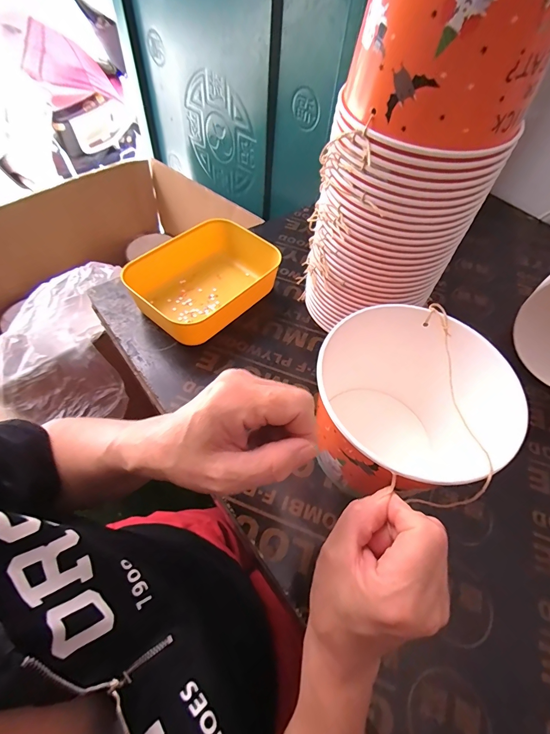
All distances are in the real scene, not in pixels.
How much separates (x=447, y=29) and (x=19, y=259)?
3.559ft

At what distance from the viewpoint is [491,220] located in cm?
65.6

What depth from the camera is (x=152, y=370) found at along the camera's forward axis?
1.398 feet

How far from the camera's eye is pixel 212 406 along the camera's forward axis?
0.193m

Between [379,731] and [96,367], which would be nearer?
[379,731]

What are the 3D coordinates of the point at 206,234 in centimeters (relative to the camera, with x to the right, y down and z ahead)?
(-10.2, -19.7, 50.8)

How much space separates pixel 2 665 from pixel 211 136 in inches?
40.04

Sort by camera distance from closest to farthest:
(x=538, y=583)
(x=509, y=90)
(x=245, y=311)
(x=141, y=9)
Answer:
1. (x=509, y=90)
2. (x=538, y=583)
3. (x=245, y=311)
4. (x=141, y=9)

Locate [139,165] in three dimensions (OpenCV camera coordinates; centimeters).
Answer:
(-39.5, -58.7, 99.1)

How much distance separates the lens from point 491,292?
1.797 feet

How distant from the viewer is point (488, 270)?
22.74 inches

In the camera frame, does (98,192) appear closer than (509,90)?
No

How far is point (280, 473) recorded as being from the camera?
198 mm

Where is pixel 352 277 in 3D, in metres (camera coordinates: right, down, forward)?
(0.091, -0.106, 0.402)

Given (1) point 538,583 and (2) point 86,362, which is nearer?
(1) point 538,583

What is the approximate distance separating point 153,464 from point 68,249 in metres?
1.022

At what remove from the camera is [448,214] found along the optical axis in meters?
0.353

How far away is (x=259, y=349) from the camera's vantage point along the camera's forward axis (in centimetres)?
44.9

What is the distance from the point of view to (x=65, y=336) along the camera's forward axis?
526 mm

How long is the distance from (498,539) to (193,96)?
1.059 m

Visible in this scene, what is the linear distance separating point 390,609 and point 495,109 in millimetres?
342

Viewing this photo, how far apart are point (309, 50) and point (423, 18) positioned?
1.697ft

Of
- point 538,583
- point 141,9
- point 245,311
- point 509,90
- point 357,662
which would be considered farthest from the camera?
point 141,9
